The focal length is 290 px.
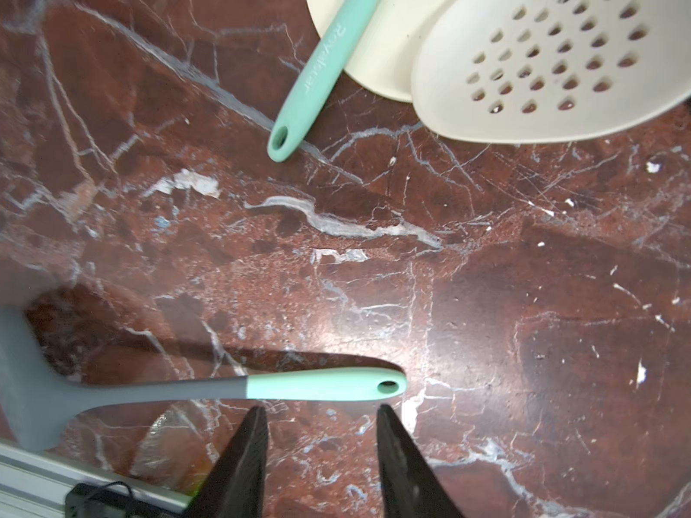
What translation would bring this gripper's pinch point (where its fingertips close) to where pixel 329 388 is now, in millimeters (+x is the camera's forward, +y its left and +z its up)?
(97, 4, -30)

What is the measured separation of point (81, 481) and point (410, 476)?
320 millimetres

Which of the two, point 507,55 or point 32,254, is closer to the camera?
point 507,55

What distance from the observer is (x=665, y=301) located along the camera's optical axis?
182 millimetres

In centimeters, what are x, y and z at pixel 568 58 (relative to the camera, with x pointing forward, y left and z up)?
(13.1, -9.4, 8.0)

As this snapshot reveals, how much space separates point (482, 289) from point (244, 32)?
0.20 m

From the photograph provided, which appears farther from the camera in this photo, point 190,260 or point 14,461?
point 14,461

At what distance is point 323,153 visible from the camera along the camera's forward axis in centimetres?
17.8

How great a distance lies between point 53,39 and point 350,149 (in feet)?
0.68

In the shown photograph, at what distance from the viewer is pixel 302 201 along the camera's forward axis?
0.601 feet

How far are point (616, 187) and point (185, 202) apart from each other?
0.26m

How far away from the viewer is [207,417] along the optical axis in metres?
0.21

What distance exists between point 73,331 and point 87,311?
0.02 metres

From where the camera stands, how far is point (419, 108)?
5.37 inches

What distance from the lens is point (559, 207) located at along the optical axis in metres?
0.18

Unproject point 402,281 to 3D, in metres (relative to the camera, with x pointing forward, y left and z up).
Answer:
(0.188, -0.035, -0.014)

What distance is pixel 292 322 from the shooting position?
0.20 meters

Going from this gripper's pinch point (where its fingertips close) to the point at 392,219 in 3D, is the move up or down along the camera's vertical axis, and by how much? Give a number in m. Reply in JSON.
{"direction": "up", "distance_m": 0.073}

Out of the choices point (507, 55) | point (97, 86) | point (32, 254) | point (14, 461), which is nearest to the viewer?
point (507, 55)

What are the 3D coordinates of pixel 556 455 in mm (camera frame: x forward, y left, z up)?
(202, -137, -121)

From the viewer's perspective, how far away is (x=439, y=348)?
19.4 centimetres

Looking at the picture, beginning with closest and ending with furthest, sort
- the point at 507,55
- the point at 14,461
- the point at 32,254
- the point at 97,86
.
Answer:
the point at 507,55, the point at 97,86, the point at 32,254, the point at 14,461

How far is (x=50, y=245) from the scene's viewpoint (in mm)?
199

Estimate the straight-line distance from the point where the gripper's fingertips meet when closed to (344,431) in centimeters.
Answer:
13.1

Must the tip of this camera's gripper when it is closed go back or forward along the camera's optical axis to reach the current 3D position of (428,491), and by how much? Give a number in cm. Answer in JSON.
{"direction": "back", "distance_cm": 3.2}

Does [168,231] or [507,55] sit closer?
[507,55]

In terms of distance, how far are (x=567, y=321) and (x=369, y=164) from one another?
0.15 m
